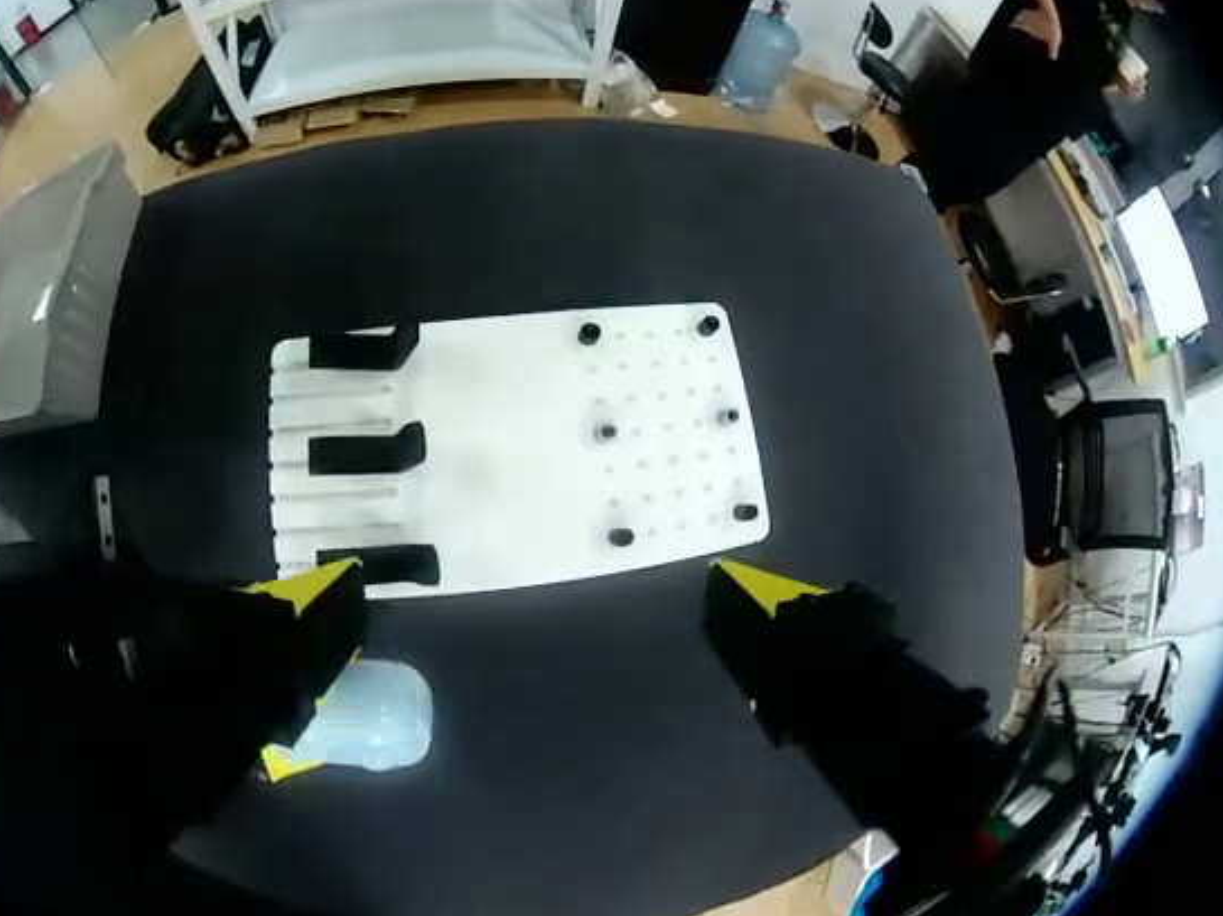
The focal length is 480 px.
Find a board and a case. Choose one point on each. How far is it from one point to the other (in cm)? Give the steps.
Board: at (536, 444), depth ≈ 26.6 cm
Case: at (370, 722), depth ≈ 9.4 cm
Gap across the image ≈ 6.9 cm
Depth gap = 26.6 - 9.4 = 17.2 cm
Total distance = sqrt(gap across the image^2 + depth gap^2) = sqrt(6.9^2 + 17.2^2) = 18.5 cm
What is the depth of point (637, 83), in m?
1.24
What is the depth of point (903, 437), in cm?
30.3
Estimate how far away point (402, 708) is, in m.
0.10
